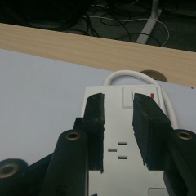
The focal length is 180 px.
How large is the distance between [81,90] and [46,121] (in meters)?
0.06

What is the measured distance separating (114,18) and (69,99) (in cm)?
150.8

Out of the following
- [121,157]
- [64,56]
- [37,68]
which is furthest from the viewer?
[64,56]

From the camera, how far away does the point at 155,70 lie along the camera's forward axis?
0.888 ft

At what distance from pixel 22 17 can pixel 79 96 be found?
1.54 m

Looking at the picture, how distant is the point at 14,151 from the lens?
197mm

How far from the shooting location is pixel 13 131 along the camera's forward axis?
21.2cm

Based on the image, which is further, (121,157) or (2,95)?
(2,95)

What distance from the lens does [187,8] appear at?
1503 millimetres

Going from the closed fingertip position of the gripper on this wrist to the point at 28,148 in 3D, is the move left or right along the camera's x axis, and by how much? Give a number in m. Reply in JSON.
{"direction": "left", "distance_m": 0.088}

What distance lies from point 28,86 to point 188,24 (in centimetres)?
148.8

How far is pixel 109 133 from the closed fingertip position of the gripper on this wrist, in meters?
0.06

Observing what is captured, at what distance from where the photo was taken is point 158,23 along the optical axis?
4.685 ft

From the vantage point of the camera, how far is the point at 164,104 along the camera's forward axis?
0.637 ft

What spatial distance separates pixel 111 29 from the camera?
1461mm

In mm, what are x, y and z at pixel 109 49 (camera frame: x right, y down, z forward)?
(20, -86, 315)

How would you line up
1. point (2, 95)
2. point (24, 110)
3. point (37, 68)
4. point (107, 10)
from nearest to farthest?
point (24, 110), point (2, 95), point (37, 68), point (107, 10)

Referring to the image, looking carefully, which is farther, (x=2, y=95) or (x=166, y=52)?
(x=166, y=52)

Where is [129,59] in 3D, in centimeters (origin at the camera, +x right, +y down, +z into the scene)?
(5.2, -6.4, 29.4)

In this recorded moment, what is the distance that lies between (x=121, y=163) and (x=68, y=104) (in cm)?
10.7

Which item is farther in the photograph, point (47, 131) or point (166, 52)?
point (166, 52)

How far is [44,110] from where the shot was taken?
226 millimetres

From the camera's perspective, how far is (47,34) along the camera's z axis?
36.9cm

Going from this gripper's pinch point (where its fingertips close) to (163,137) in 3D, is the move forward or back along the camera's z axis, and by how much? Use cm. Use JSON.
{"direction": "back", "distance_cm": 3.7}

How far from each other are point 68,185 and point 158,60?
0.28m

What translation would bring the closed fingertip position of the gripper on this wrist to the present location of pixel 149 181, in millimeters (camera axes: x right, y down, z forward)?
(28, 59, 25)

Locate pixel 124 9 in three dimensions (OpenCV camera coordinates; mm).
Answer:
(244, -814, 1619)
